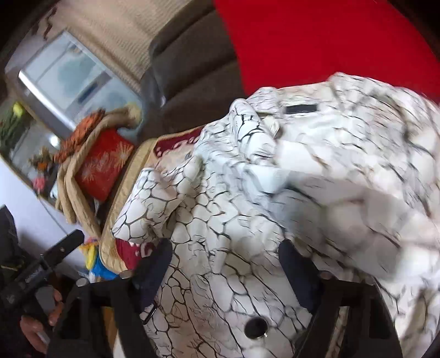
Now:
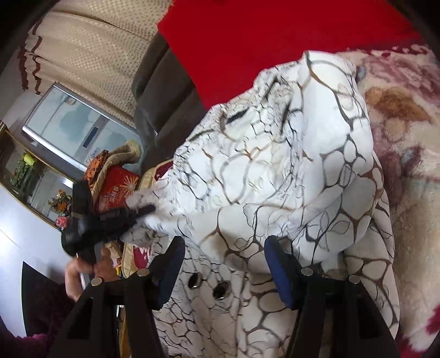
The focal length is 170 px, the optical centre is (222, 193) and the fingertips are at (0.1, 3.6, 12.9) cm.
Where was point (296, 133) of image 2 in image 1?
[416, 171]
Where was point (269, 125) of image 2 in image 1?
[360, 140]
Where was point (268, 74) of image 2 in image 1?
[360, 82]
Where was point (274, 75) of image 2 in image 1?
[372, 88]
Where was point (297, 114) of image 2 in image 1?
[423, 155]
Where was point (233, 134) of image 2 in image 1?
[306, 131]
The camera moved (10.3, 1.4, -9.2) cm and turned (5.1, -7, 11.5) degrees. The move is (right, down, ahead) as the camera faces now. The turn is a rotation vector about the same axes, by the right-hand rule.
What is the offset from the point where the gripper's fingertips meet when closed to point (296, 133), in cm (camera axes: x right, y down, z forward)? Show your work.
Match in image 1: (416, 171)
Lens distortion: too large to triangulate
Estimated depth ≈ 13.8 cm
Right of the camera ≈ 6.7 cm
Down from the camera ≈ -5.5 cm
From the fingertips = (right, down, depth) − fingertips = (6.7, -5.5, 13.8) − (0.1, 3.6, 12.9) = (6.6, -9.1, 0.9) cm
Would the fingertips close on that exact spot? no
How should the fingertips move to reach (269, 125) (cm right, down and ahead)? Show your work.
Match in image 1: (360, 140)
Lens distortion: too large to triangulate
Estimated depth ≈ 22.7 cm
Right of the camera ≈ 6.8 cm
Down from the camera ≈ -9.9 cm
From the fingertips = (right, down, depth) − fingertips = (6.8, -9.9, 22.7) − (0.1, 3.6, 12.9) = (6.7, -13.5, 9.8) cm
Would the fingertips close on that exact spot? no
